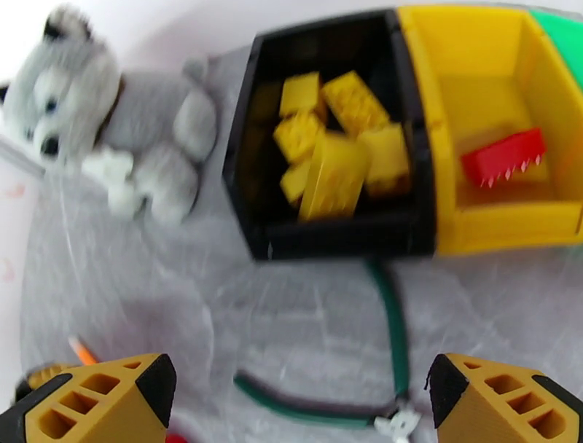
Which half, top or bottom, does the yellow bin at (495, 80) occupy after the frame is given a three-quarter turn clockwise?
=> Top
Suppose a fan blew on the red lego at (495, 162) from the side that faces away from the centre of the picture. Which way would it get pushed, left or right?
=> Left
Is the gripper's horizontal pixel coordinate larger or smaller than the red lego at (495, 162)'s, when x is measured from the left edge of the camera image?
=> Smaller
